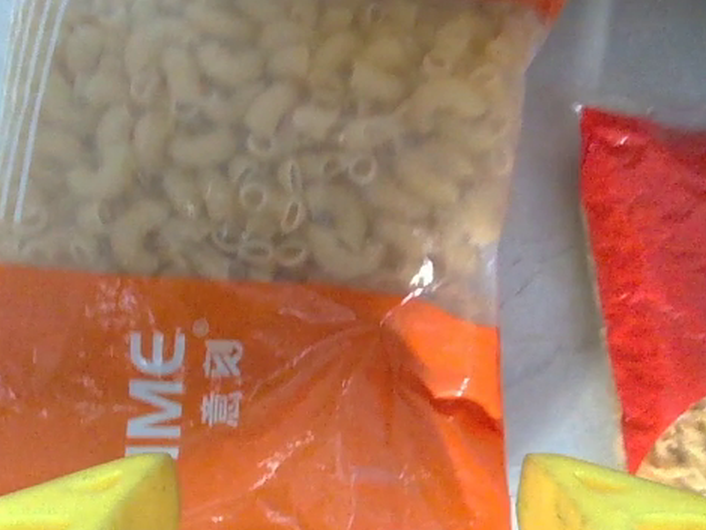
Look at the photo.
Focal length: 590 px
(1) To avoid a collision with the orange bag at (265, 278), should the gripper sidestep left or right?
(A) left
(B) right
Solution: B
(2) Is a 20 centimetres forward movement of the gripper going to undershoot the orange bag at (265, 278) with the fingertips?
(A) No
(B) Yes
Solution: A
